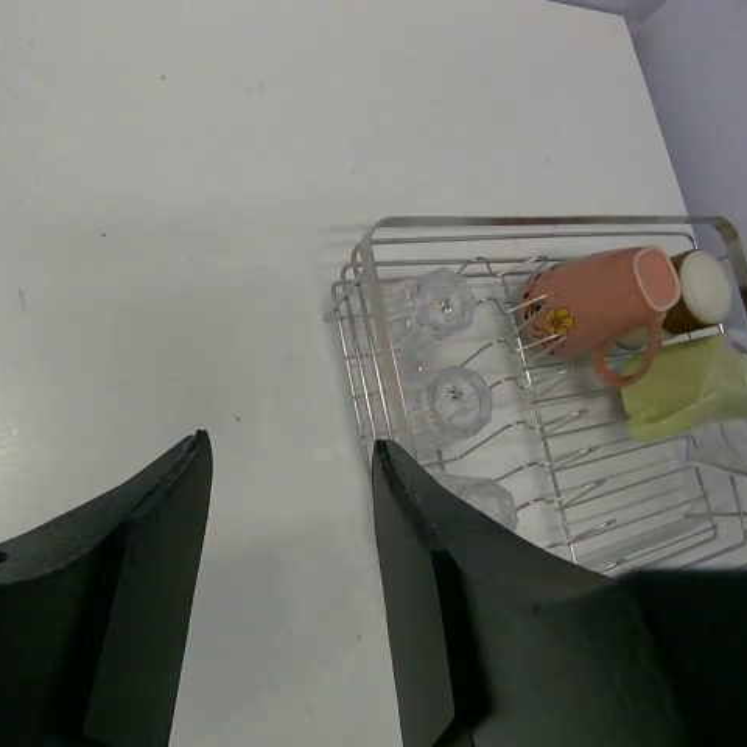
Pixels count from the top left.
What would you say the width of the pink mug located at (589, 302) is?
Something like 10.1 cm.

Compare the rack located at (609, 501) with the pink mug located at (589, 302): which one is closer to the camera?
The pink mug, by the look of it.

